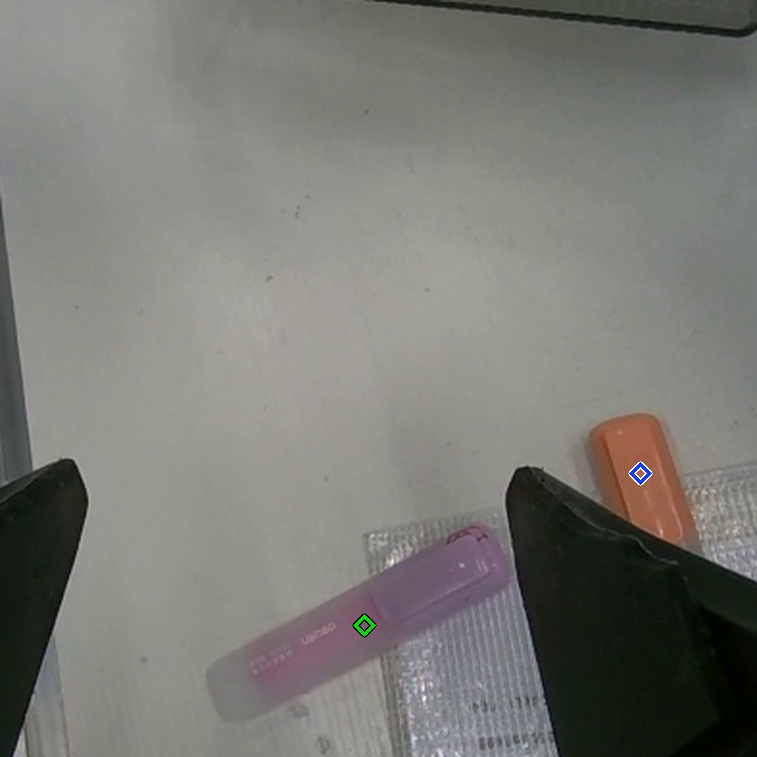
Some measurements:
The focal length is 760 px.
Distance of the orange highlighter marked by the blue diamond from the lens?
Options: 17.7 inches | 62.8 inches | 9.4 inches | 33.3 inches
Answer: 9.4 inches
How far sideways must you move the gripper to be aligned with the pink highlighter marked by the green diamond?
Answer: right 0.8 inches
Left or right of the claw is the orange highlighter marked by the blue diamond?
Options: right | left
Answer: right
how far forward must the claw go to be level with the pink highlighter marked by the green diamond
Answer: 0.8 inches
